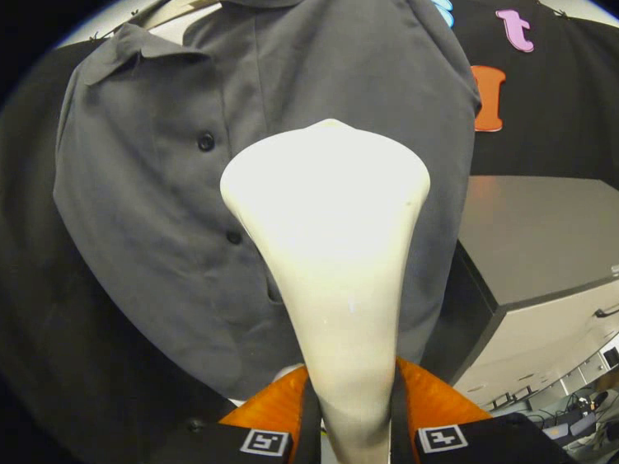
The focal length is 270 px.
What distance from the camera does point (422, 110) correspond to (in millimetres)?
202

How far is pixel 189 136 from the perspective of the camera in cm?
21.6

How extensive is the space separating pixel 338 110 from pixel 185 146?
0.140 meters

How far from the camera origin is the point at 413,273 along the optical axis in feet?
0.884

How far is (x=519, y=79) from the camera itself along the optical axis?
690mm

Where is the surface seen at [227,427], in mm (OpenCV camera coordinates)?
(-32, 72, 64)

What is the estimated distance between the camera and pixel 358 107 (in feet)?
0.684

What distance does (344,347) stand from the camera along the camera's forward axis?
3.82 inches

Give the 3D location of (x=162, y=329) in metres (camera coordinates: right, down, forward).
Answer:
(-0.218, 0.150, 0.323)

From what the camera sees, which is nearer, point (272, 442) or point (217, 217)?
point (272, 442)

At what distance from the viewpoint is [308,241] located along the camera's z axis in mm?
102

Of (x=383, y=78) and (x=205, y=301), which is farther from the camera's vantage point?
(x=205, y=301)

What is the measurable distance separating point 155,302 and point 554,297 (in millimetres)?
478

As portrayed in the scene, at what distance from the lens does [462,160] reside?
213 mm

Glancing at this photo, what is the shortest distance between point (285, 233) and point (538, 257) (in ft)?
1.088

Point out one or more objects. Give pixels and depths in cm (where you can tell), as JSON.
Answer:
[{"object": "dark handle", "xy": [613, 307]}, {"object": "white steamer", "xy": [331, 260], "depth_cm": 9.9}, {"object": "hanging grey shirt", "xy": [234, 101], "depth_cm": 20.4}, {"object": "grey cabinet", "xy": [546, 236], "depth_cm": 28.7}]

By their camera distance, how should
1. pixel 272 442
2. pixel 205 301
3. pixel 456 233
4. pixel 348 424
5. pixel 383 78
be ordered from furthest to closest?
1. pixel 205 301
2. pixel 456 233
3. pixel 383 78
4. pixel 348 424
5. pixel 272 442

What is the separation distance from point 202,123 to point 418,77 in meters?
0.195
